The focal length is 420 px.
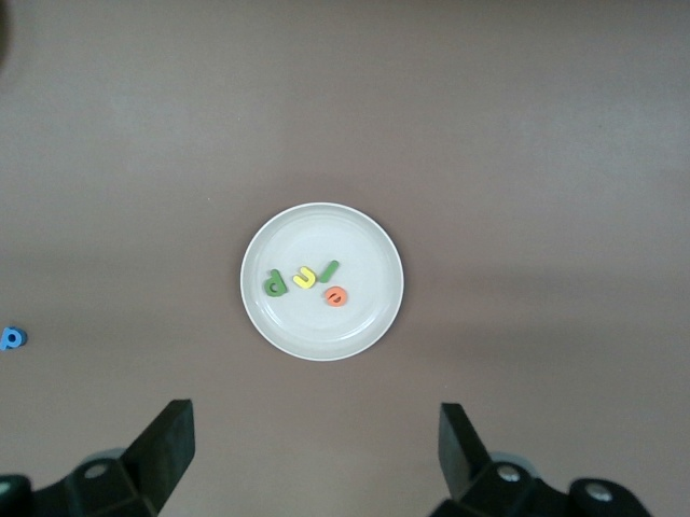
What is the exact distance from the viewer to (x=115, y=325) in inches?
21.63

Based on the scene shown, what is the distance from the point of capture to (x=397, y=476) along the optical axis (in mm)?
582

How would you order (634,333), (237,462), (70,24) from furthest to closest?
(237,462) → (634,333) → (70,24)

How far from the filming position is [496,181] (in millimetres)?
507

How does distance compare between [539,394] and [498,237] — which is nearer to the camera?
[498,237]

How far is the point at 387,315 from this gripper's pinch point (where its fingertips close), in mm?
363

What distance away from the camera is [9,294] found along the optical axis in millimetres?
543

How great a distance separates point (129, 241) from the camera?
528 millimetres

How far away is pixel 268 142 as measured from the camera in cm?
50.3

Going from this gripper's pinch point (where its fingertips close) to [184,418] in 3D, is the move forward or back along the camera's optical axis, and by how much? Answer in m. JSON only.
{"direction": "back", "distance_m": 0.021}

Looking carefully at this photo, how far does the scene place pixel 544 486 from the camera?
0.107 m

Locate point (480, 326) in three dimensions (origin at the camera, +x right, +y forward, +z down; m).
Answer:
(0.172, 0.541, 0.087)

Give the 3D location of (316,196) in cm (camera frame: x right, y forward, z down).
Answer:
(-3.9, 51.4, -7.8)

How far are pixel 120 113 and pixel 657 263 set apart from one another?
690mm

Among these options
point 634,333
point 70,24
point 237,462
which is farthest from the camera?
point 237,462

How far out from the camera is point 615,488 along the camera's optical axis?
96 mm

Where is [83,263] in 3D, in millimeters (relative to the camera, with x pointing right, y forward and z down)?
(-341, 534, 4)

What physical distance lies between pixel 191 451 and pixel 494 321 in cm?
46.2

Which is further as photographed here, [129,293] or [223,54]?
[129,293]

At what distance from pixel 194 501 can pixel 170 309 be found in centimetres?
28.9

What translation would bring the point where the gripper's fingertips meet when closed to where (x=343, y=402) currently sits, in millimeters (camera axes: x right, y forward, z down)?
(5, 399, 133)

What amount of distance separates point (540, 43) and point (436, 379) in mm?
431

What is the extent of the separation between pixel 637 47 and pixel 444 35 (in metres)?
0.223

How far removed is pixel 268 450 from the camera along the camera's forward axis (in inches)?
22.80

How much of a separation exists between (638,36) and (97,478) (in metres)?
0.628

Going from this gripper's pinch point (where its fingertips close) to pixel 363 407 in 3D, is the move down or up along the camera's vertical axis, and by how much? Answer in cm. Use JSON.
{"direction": "down", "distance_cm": 14.0}
